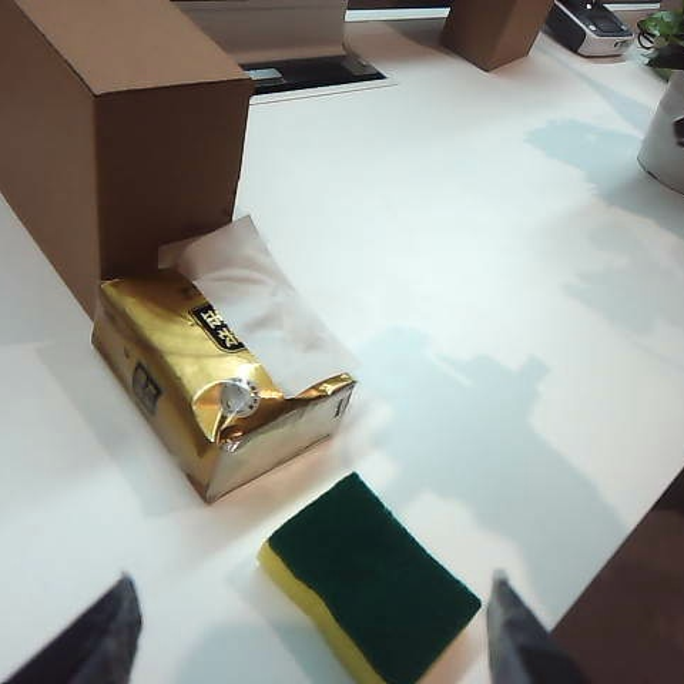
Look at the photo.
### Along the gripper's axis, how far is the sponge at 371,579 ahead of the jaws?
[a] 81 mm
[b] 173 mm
b

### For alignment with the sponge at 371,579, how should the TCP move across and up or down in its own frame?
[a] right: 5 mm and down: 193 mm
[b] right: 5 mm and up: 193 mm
a

